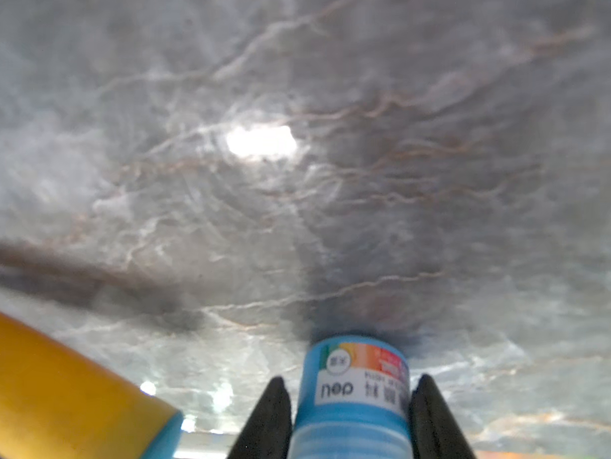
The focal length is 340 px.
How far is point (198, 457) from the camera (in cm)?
19.0
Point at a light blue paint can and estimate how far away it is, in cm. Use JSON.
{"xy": [351, 450], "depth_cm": 7.3}
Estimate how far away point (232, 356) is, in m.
0.12
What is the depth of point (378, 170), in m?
0.07
